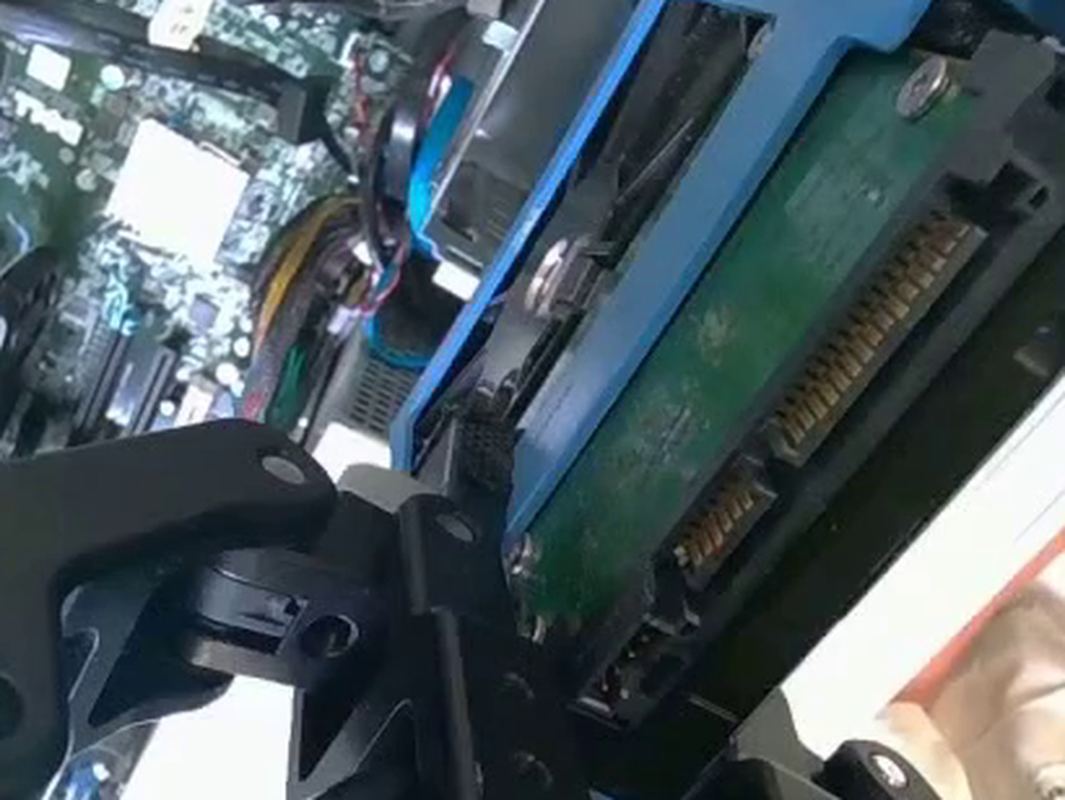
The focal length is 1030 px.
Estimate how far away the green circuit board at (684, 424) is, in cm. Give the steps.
Physical size ≈ 6.2 cm
Opposite edges: (549, 625), (895, 112)
Size in the image = √((895 − 549)² + (625 − 112)²) = 619 px
Depth = focal length × physical size ÷ size in the image = 1030 × 6.2 ÷ 619 = 10.3 cm
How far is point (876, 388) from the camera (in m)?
0.089
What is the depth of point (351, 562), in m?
0.106
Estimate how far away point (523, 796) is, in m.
0.078
